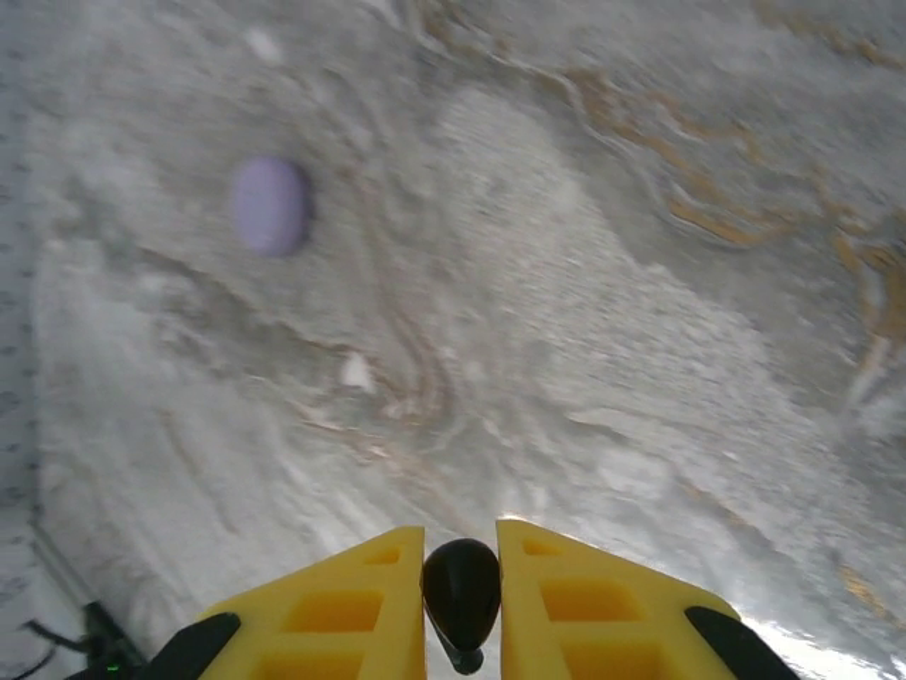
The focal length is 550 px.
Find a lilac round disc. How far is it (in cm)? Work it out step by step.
Position in the image: (272, 191)
Opposite edges: (272, 157), (272, 255)
Size in pixels = 255 − 157 = 98 px
True size ≈ 4.6 cm
Distance = focal length × true size ÷ size in pixels = 550 × 4.6 ÷ 98 = 25.8 cm
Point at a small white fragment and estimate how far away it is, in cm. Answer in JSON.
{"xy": [357, 371], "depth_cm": 25.9}
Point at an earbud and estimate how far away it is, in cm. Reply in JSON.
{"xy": [460, 574], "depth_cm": 8.9}
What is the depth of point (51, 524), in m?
0.61
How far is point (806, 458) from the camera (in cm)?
14.5
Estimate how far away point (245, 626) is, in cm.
6.1
